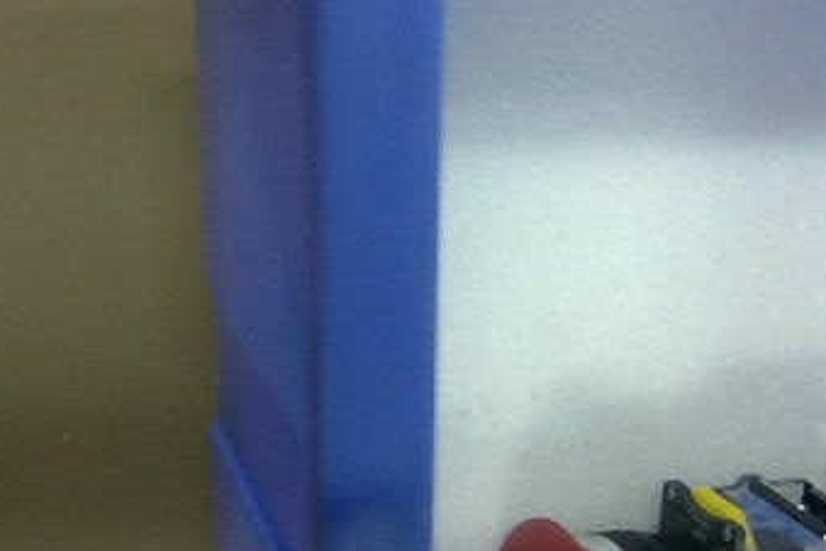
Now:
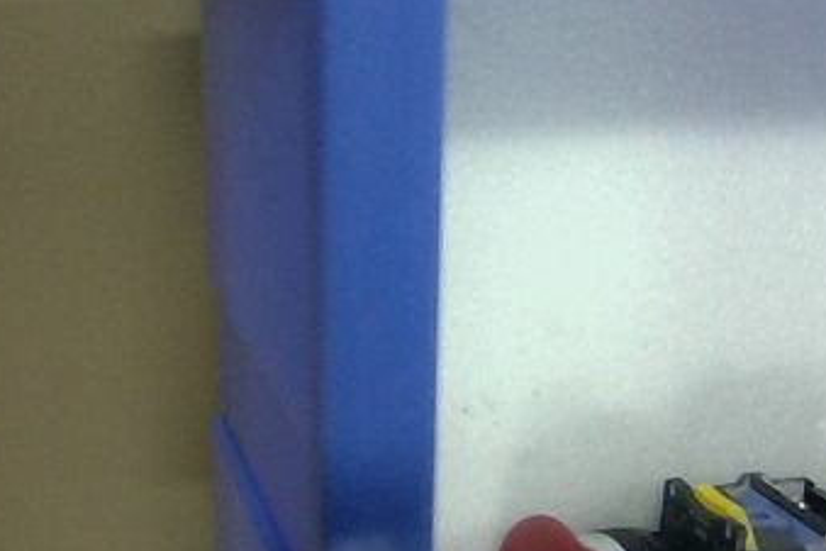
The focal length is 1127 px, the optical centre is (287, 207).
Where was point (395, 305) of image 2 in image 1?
moved
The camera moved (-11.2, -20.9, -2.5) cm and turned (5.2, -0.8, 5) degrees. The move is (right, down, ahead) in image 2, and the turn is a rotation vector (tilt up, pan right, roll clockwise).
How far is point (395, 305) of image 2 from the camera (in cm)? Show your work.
Match in image 1: it moved, so can't triangulate
Estimated depth: about 11.0 cm
